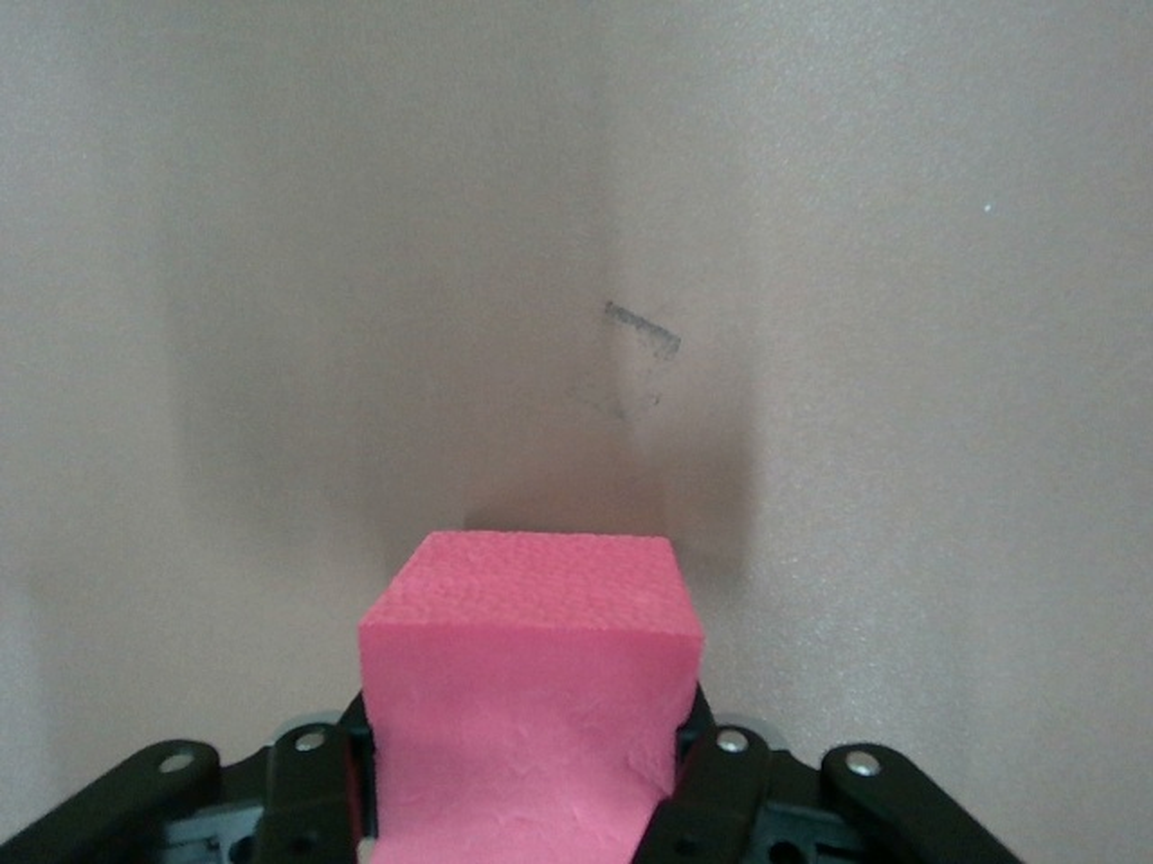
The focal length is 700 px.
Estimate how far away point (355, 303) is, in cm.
17.3
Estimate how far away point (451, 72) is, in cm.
16.3
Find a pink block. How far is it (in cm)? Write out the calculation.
Location: (530, 661)
Endpoints: (366, 697), (692, 697)
Span in pixels = 692 − 366 = 326 px
Actual span ≈ 5.6 cm
Depth = focal length × actual span ÷ span in pixels = 700 × 5.6 ÷ 326 = 12.0 cm
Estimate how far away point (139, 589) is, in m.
0.19
